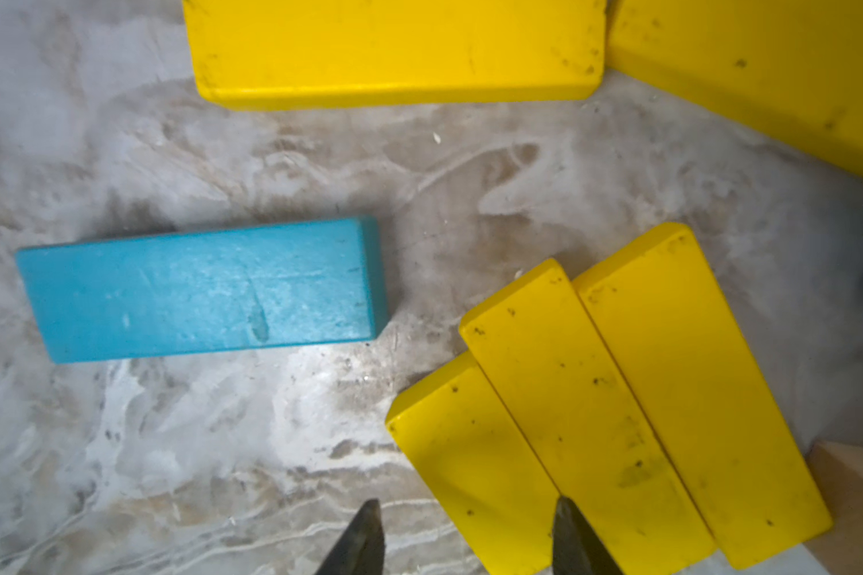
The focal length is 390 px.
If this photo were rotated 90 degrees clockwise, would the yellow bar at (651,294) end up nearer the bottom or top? Bottom
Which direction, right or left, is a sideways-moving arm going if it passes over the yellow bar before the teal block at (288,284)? Left
